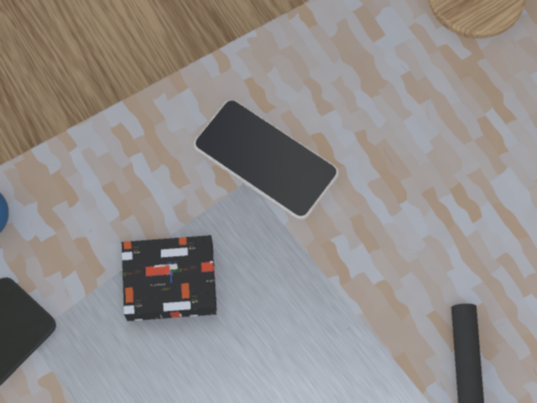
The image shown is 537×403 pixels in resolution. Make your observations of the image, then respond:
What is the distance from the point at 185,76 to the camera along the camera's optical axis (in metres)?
1.29

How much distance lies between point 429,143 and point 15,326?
46.0cm

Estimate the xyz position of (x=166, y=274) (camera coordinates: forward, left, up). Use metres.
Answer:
(1.188, 0.100, -0.071)

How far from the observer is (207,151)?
1255mm

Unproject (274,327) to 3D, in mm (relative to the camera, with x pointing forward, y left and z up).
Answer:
(1197, -6, -124)

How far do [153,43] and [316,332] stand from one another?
0.99 meters

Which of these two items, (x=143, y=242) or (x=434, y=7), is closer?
(x=143, y=242)

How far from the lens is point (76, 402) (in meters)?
1.17

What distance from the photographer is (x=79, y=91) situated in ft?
6.68

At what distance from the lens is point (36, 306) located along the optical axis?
3.936 feet

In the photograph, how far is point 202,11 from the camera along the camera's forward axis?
208.6 cm

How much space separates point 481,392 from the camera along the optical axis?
3.776 ft

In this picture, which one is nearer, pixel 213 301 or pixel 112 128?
pixel 213 301

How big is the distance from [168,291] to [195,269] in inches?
1.33

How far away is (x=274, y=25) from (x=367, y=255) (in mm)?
277

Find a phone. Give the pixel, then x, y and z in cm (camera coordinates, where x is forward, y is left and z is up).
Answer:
(266, 159), at (125.1, 0.2, 4.4)

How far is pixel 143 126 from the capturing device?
4.182ft
